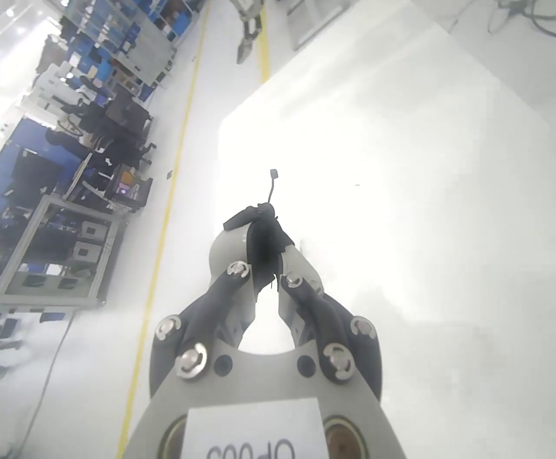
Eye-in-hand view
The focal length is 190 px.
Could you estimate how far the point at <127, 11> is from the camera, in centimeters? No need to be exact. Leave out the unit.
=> 363
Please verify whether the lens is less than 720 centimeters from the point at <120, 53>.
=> Yep.
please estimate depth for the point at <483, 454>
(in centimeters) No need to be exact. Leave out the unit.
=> 19
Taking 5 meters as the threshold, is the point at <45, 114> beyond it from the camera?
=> Nope.
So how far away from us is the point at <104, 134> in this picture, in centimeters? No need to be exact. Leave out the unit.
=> 284
